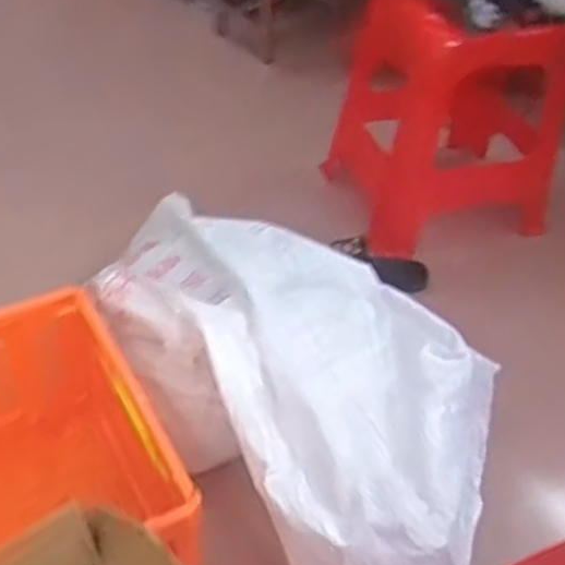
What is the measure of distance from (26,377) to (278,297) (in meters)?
0.388

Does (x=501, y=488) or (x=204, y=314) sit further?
(x=501, y=488)

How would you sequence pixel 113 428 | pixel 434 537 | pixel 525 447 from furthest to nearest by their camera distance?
1. pixel 525 447
2. pixel 113 428
3. pixel 434 537

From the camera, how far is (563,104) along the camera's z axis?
66.51 inches

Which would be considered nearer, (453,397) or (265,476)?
(265,476)

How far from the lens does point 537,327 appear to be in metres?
1.655

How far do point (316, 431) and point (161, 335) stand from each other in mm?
276

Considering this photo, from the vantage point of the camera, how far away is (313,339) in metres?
1.148

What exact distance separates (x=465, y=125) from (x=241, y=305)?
1.066 metres

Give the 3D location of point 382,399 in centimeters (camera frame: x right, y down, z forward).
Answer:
(13.7, 16.1, 114.0)

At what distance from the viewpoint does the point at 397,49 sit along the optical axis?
1.639m

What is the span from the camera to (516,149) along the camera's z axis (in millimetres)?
1963

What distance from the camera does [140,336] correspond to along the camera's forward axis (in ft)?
3.993

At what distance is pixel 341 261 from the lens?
4.459 feet

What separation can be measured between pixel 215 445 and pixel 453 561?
37.4 centimetres

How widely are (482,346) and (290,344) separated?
0.718 m

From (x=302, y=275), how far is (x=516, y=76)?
2.557 feet

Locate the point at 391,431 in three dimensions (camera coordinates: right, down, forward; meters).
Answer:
(0.145, 0.199, 1.108)

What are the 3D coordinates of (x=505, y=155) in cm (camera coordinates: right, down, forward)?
(53.7, -30.6, 199.4)

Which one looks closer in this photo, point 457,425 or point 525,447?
point 457,425

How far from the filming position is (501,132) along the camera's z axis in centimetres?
191.5

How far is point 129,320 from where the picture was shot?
47.95 inches

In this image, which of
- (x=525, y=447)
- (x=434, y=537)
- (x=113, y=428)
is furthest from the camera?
(x=525, y=447)
